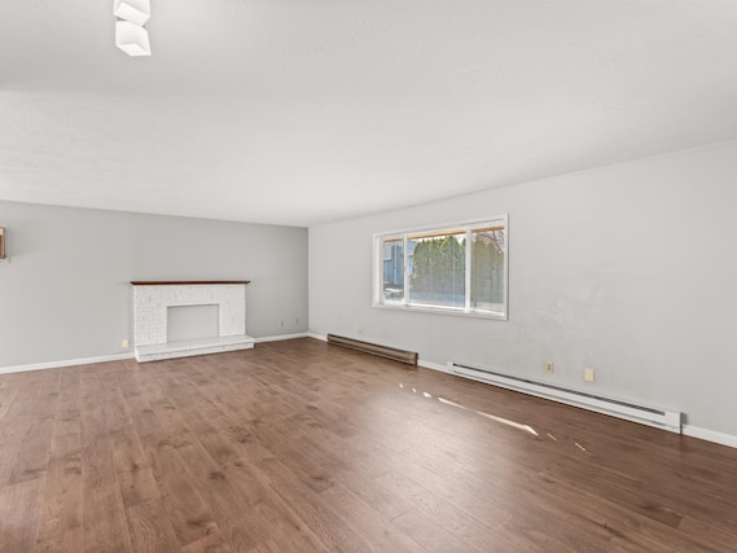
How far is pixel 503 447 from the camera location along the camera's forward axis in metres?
2.77

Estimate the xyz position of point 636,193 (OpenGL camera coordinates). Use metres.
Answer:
(2.45, 0.76, -3.25)

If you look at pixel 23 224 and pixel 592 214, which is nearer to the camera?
pixel 592 214

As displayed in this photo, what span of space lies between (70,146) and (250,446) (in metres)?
2.79

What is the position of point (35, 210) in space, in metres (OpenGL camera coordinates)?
(-4.71, 0.94, -5.14)

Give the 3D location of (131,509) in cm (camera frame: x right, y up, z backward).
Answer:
(-135, -133, -206)

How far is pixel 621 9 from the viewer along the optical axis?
1.40 metres

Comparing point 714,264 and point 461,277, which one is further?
point 461,277

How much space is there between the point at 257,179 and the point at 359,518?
10.7 ft

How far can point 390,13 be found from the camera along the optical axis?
1416mm

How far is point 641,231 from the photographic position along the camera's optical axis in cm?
322

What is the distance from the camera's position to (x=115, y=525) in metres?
1.93

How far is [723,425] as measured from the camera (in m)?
2.82

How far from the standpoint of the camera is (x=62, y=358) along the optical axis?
5.33m

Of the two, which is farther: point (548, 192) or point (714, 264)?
point (548, 192)

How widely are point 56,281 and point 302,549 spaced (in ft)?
18.5

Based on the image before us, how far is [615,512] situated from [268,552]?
188 centimetres

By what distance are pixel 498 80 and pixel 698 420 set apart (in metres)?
3.18

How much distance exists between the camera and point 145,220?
19.7 ft

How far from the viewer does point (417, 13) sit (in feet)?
4.65

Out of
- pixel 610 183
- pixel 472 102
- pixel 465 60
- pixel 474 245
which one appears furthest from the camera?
pixel 474 245

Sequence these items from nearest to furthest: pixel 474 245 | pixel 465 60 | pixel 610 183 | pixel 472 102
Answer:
pixel 465 60, pixel 472 102, pixel 610 183, pixel 474 245

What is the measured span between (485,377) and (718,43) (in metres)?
3.58
